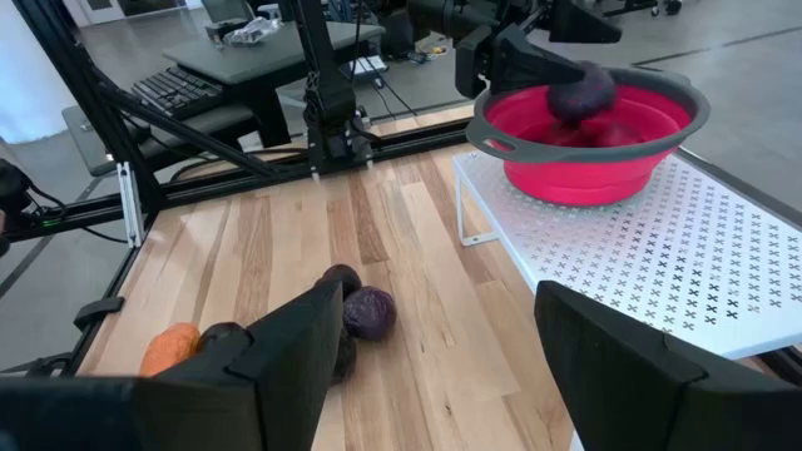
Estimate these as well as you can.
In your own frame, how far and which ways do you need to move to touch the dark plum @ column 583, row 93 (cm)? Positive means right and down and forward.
[+15.4, -4.0, +28.9]
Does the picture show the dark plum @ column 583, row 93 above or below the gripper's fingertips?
above
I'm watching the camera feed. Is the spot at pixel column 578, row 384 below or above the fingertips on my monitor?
below
